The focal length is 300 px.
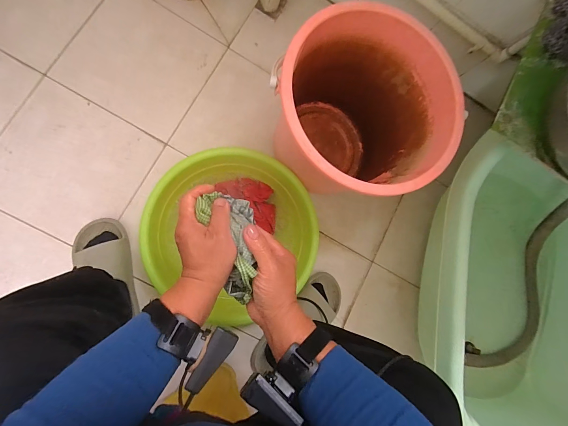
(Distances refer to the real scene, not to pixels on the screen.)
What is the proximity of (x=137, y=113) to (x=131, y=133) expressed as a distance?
5.1 cm

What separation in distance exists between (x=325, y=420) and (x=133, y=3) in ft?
3.127

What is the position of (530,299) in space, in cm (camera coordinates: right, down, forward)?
(66.4, 23.2, 81.2)

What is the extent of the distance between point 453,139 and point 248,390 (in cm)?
50.7

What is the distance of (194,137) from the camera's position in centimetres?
72.9

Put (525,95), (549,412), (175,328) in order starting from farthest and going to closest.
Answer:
(549,412)
(525,95)
(175,328)

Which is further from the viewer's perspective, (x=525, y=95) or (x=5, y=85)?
(x=5, y=85)

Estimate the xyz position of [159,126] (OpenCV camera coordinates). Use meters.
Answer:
(-0.300, -0.210, 0.709)

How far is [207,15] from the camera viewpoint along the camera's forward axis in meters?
0.768

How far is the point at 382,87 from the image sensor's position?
0.665 m

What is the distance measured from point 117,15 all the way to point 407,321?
1060mm

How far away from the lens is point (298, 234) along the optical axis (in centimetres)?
68.6

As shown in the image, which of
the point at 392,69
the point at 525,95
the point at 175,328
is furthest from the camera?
the point at 392,69

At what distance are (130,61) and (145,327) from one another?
0.682 metres

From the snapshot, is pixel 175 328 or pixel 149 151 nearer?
pixel 175 328

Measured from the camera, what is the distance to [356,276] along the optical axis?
0.786 metres

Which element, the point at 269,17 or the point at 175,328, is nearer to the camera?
the point at 175,328

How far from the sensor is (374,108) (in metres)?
0.718

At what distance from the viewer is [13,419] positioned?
0.742 ft

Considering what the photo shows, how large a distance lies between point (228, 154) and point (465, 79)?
0.808 m

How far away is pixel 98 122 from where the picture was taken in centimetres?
68.2

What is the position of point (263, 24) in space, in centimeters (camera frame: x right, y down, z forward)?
(-5.4, -50.7, 79.2)

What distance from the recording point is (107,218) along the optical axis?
646 millimetres
